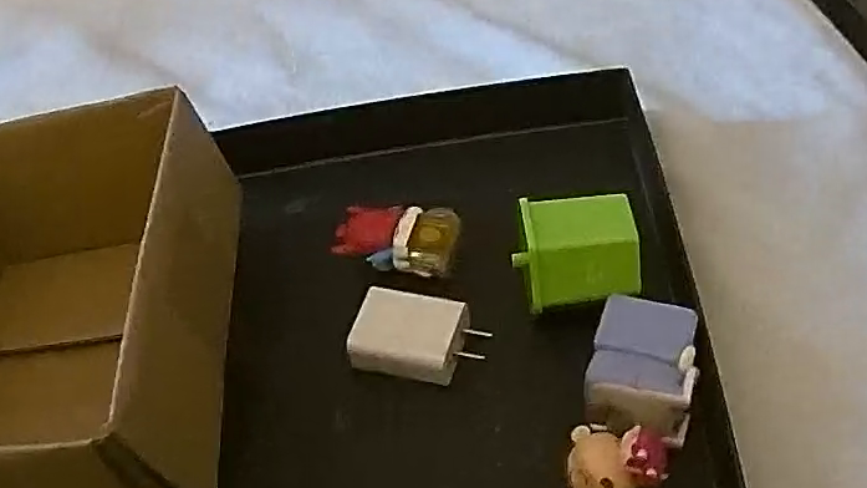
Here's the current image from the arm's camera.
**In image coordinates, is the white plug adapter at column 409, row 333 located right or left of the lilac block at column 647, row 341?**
left

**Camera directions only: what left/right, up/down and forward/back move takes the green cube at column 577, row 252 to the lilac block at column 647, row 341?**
0.9 in right, 1.4 in down, 1.1 in back

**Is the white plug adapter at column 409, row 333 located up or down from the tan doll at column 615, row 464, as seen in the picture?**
up

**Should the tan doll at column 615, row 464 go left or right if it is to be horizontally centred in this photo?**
left

